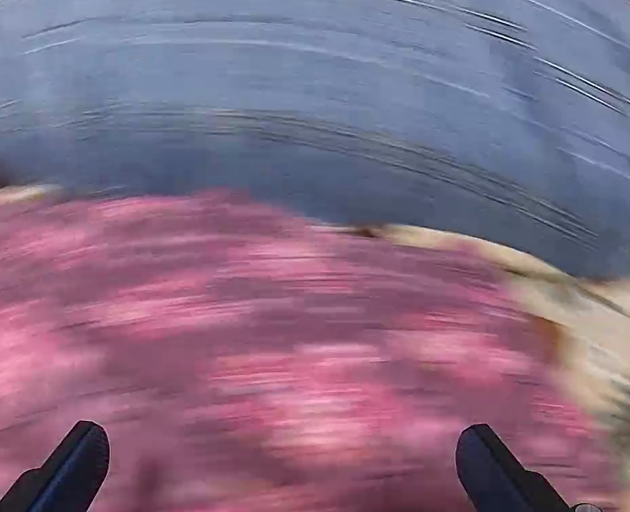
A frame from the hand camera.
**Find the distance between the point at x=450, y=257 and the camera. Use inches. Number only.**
11.7

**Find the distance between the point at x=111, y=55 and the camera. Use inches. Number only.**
12.7

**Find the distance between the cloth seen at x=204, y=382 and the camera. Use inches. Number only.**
6.6

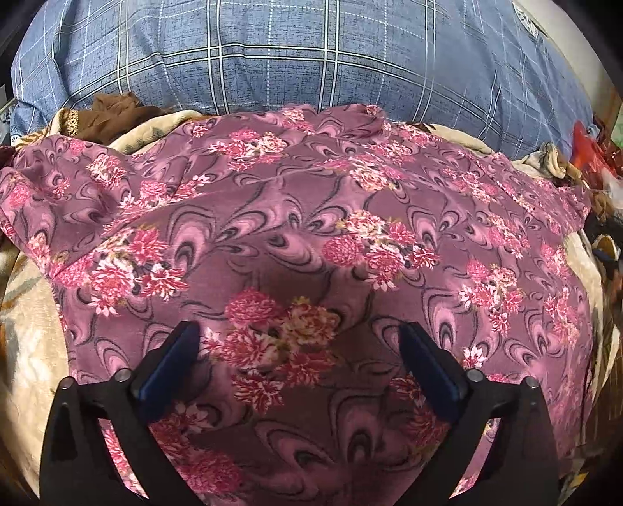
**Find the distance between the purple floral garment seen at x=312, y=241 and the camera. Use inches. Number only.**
4.8

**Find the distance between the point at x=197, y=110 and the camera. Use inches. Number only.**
9.7

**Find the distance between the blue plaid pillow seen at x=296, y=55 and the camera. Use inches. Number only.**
8.6

